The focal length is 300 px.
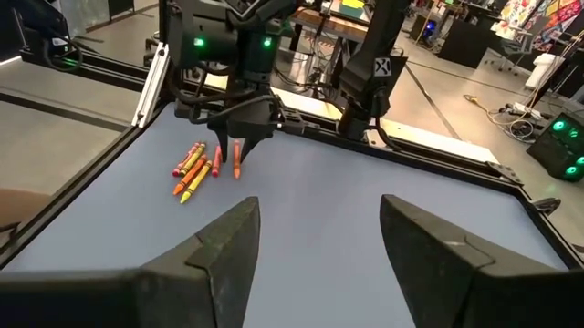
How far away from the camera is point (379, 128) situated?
1.996 ft

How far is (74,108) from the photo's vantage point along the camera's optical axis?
170.4cm

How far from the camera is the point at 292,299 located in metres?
0.315

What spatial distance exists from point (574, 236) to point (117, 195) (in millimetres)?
2794

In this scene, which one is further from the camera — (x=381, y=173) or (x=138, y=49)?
(x=138, y=49)

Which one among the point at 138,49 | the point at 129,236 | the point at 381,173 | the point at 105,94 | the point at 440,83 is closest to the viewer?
the point at 129,236

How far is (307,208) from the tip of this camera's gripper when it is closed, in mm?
324

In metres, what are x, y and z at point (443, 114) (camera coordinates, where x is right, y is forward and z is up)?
(1.693, 3.256, 0.522)

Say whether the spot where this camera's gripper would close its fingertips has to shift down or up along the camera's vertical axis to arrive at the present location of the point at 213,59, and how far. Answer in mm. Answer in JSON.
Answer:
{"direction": "up", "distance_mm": 135}

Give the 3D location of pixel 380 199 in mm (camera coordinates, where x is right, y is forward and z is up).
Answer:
(147, 488, -62)

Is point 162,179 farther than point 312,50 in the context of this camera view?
No

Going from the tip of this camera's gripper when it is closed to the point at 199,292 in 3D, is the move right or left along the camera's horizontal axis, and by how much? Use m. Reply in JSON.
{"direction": "left", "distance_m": 0.027}

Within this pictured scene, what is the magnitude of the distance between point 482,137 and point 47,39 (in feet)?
11.371

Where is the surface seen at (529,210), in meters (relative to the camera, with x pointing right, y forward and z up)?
(0.455, 0.558, -0.093)

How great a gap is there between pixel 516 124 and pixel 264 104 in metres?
3.923

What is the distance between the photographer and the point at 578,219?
7.290 ft

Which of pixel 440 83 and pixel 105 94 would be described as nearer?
pixel 105 94

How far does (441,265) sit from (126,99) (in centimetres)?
218.7

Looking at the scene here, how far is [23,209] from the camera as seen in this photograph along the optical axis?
317 mm

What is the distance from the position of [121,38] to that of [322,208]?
2.974 meters

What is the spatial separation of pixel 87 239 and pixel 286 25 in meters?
0.328

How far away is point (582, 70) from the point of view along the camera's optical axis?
3043 millimetres

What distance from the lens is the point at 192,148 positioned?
45.5cm

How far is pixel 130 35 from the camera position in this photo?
2.758 m

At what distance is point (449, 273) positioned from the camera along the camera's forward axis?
0.067 metres

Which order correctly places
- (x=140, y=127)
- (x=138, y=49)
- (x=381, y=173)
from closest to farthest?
(x=140, y=127)
(x=381, y=173)
(x=138, y=49)

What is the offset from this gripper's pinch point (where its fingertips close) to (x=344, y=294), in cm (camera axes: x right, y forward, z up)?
(5.0, 22.5, -13.3)
